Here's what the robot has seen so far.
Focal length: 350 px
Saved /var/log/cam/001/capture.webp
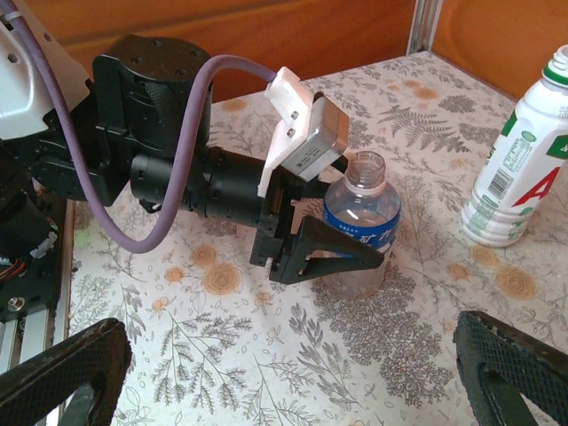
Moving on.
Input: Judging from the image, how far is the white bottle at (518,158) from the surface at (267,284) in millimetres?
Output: 263
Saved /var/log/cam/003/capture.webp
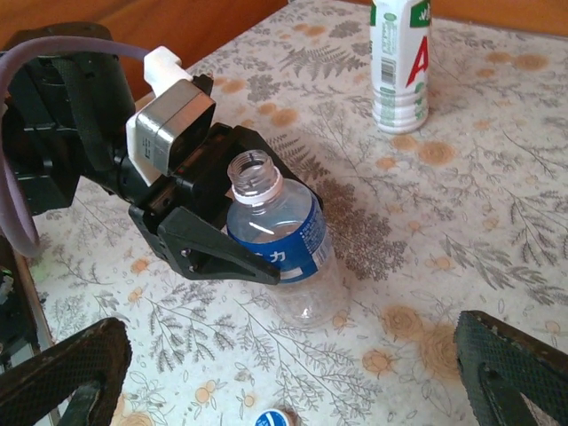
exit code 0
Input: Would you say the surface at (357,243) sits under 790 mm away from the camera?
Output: yes
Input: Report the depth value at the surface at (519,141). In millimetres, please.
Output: 371
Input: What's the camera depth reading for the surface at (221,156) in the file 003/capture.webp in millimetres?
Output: 246
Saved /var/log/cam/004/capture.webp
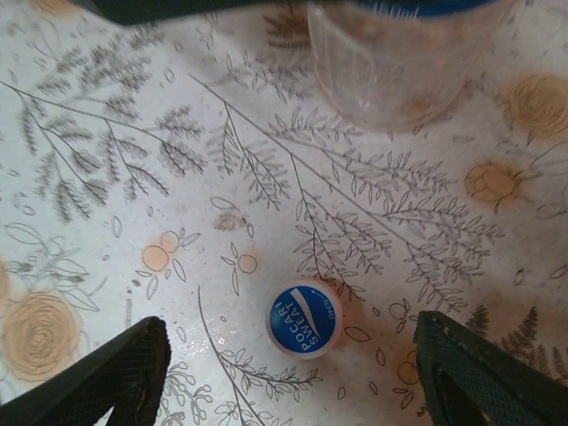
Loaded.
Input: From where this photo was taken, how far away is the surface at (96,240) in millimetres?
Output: 159
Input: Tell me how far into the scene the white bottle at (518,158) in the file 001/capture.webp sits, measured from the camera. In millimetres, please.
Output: 299
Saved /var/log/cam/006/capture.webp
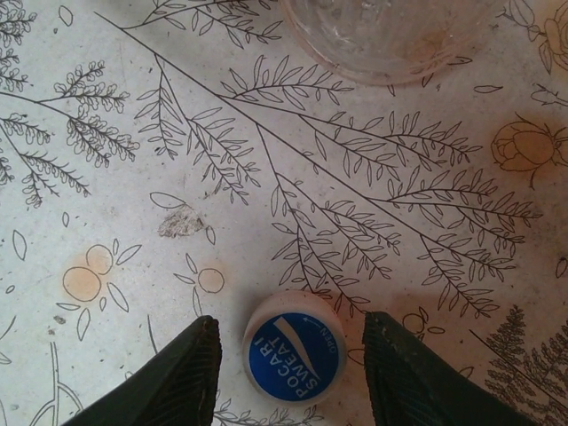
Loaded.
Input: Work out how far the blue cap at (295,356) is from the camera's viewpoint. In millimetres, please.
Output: 94
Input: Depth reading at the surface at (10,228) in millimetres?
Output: 111
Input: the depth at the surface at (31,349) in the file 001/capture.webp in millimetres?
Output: 331
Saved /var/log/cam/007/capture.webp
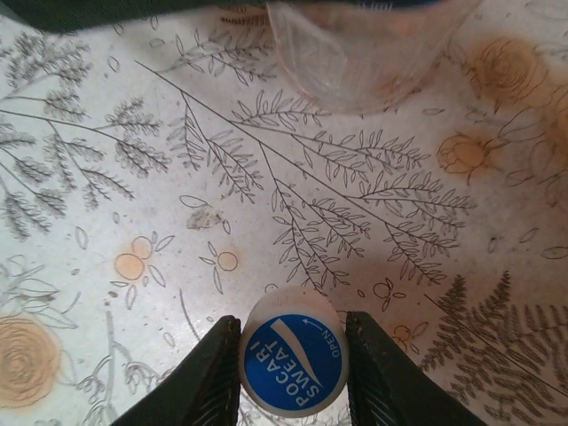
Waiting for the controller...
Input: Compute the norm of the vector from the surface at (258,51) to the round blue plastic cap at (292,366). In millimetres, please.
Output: 123
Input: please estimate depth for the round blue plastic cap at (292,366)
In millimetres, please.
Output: 85
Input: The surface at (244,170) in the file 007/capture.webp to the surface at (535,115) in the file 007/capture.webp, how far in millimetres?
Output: 122
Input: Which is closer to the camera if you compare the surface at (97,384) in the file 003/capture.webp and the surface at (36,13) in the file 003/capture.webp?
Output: surface at (97,384) in the file 003/capture.webp
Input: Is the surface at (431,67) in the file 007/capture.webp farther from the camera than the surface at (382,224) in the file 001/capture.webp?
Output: no
